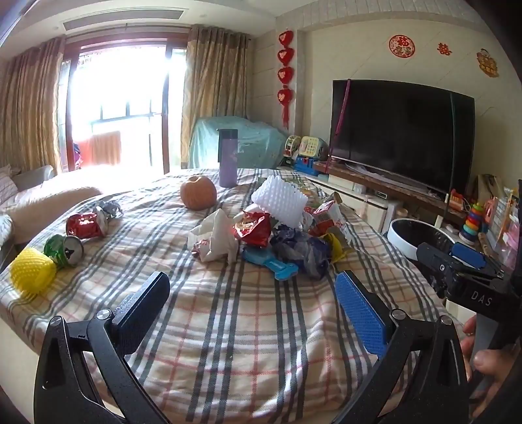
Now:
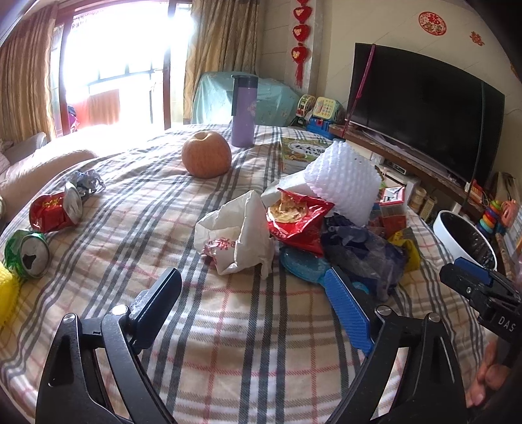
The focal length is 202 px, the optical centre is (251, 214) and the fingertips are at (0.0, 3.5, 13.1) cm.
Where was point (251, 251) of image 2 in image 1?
[219, 244]
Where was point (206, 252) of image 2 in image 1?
[194, 248]
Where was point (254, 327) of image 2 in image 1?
[220, 287]
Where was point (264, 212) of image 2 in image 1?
[230, 223]
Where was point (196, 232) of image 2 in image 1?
[189, 238]
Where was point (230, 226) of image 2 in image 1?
[208, 231]
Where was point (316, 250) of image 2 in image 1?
[263, 245]
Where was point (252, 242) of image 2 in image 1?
[220, 238]
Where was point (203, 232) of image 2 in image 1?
[193, 237]
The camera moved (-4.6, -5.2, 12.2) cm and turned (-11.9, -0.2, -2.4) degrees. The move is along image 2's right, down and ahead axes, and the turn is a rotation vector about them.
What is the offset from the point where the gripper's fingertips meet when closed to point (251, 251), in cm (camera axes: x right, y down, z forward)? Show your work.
In image 1: (219, 244)
Lens distortion: small
With the camera's turn undone = (219, 244) rotated by (11.9, 0.2, 2.4) degrees = (220, 200)
Parallax in y = 200 - 251 = -51 px
Pixels from centre = 200 - 214 = -14 px
Depth = (focal length × move down - pixels from centre × move ahead) / parallax = (202 × (-5.2) - (-14) × 12.2) / (-51) = (-1050.4 - (-170.8)) / (-51) = -879.6 / (-51) = 17.2 cm
Right of the camera = (x - centre x) × depth / focal length = (251 - 251) × 17.2 / 202 = 0.0 cm
Down from the camera = (y - centre y) × depth / focal length = (251 - 214) × 17.2 / 202 = 3.2 cm
From the fingertips = (right, down, depth) - fingertips = (0.0, 3.2, 17.2) - (0.0, 3.5, 13.1) = (0.0, -0.3, 4.1) cm
If I closed now, would that point be between the fingertips? no
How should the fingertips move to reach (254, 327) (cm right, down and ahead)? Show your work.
In image 1: (220, 287)
Lens distortion: too large to triangulate
Depth by eye ≈ 14.7 cm
Right of the camera ≈ 0.3 cm
Down from the camera ≈ 9.3 cm
From the fingertips = (right, down, depth) - fingertips = (0.3, 9.3, 14.7) - (0.0, 3.5, 13.1) = (0.3, 5.8, 1.6) cm
If I closed now, would that point be between the fingertips? no
